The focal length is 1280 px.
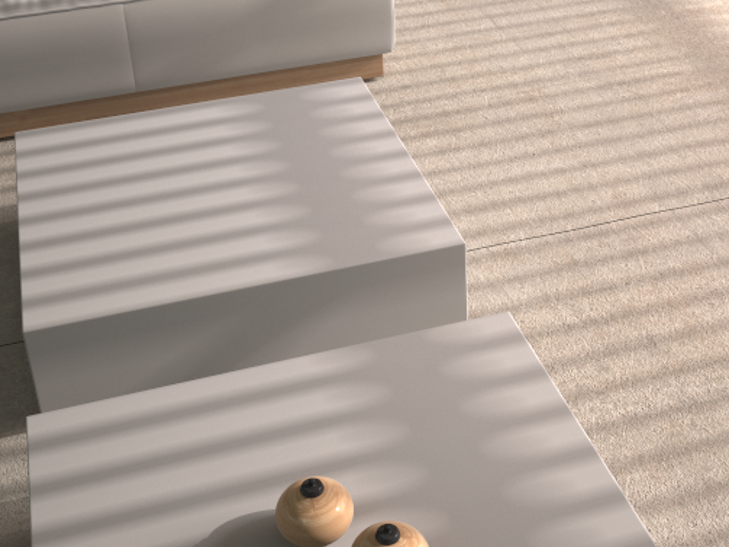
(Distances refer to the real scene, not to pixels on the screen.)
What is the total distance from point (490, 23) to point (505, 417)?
7.80 feet

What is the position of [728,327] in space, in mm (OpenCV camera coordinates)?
(803, 120, 2811)

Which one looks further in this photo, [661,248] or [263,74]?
[263,74]

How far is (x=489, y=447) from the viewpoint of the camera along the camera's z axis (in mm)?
2174

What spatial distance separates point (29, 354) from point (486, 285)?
3.40 ft

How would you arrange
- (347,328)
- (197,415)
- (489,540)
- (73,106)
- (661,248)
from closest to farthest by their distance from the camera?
(489,540), (197,415), (347,328), (661,248), (73,106)

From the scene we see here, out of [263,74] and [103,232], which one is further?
[263,74]

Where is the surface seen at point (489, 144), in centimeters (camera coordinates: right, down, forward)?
(35, -36, 360)

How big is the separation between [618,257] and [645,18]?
1525mm

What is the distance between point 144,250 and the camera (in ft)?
9.09

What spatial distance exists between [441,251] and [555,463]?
0.69m

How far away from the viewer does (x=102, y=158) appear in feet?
10.3

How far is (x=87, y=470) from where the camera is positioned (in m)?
2.20

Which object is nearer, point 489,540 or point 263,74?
point 489,540

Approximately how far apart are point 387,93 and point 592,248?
41.8 inches

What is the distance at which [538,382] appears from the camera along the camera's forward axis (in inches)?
90.8

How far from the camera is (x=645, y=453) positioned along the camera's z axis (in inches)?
98.4

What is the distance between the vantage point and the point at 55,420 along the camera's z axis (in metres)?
2.32

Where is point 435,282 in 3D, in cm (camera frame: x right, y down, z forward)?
(15, 2, 274)

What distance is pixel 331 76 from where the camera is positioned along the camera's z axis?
394 centimetres

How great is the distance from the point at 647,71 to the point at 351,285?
1677 millimetres

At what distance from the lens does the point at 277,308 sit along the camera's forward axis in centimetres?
267

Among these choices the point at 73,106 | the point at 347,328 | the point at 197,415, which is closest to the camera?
the point at 197,415
